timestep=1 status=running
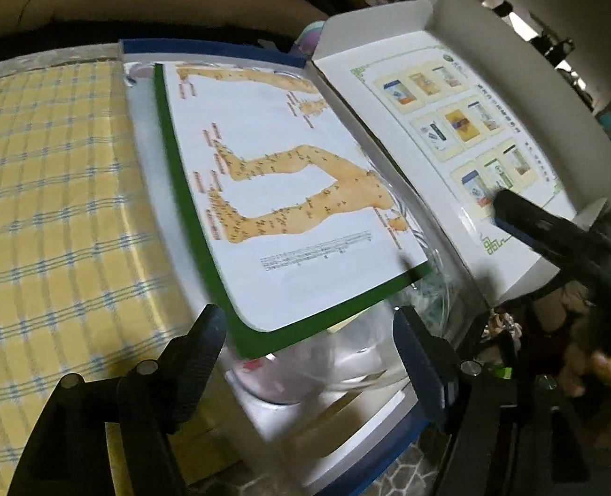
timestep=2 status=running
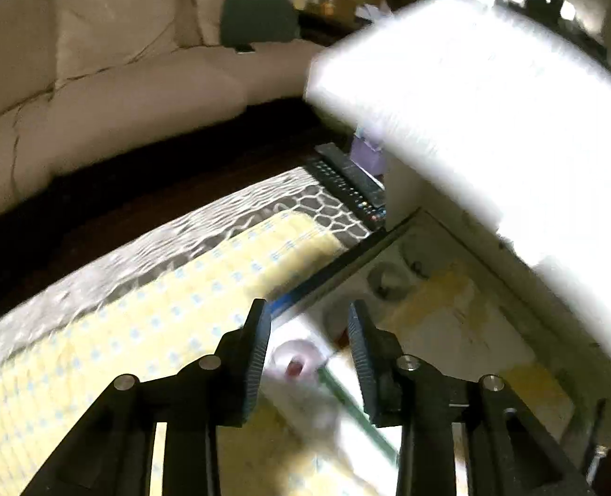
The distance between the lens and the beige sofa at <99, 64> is 68.5 cm.
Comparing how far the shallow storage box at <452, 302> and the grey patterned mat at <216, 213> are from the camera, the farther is the grey patterned mat.
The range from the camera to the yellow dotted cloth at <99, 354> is 25.0 cm.
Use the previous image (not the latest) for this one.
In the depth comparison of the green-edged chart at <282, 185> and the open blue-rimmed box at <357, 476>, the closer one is the open blue-rimmed box.
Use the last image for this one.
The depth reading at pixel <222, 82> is 74.3 cm.
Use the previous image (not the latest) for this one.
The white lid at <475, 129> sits 31.6 cm from the camera.
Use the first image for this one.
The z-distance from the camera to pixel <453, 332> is 25.8 cm.
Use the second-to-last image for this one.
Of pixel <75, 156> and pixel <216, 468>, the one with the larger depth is pixel <75, 156>.
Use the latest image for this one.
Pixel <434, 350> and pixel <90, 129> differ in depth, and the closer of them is pixel <434, 350>.
